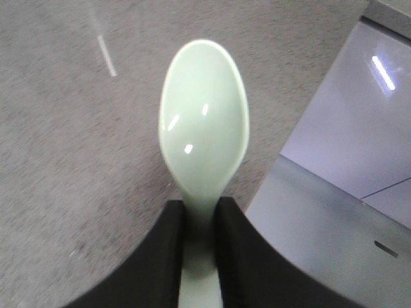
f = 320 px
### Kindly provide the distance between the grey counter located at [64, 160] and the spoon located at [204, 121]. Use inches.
12.5 inches

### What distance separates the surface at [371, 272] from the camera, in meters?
1.162 meters

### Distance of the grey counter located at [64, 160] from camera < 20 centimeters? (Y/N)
N

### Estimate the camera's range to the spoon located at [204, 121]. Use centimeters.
13.1 centimeters

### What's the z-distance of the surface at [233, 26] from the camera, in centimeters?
52.1 centimeters

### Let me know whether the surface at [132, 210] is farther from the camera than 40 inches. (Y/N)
N

